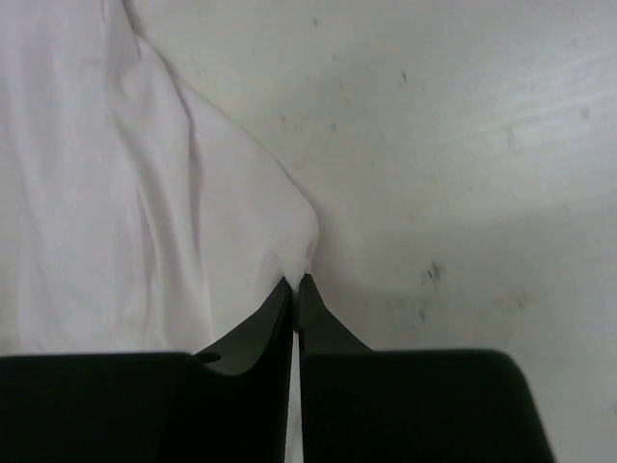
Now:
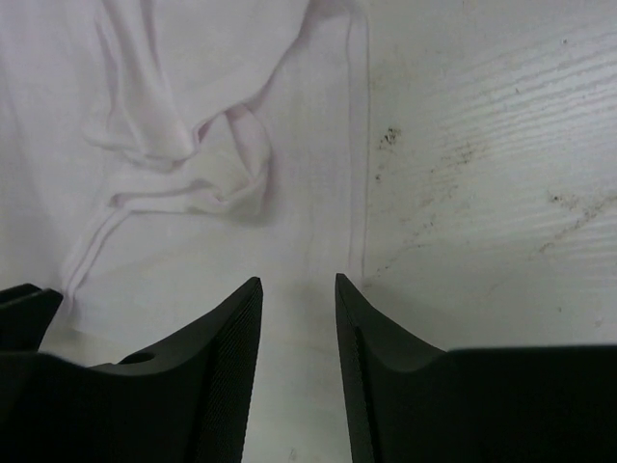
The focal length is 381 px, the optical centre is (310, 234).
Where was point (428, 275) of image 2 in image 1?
hidden
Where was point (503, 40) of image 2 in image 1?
[558, 193]
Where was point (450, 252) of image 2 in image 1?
hidden
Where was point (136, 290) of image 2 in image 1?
hidden
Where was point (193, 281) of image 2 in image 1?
hidden
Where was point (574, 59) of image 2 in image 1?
out of view
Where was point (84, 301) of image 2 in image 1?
hidden
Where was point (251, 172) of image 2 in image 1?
hidden
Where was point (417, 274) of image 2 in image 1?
hidden
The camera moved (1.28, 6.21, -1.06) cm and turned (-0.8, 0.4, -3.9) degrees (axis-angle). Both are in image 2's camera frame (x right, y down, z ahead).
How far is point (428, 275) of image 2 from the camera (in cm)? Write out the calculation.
In image 1: hidden, so can't triangulate
Estimated depth ≈ 16.1 cm
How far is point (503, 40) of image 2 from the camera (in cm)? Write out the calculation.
In image 1: (558, 193)
Lens distortion: small
Corrected for the turn = (558, 193) rotated by (0.8, -0.4, 3.9) degrees = (557, 205)
Parallax in y = 205 - 40 = 165 px
Pixels from centre = 205 - 234 = -29 px
Depth = (focal length · move down - pixels from centre · move ahead) / parallax = (381 · 6.21 - (-29) · (-1.06)) / 165 = (2366.01 - 30.74) / 165 = 2335.27 / 165 = 14.2 cm
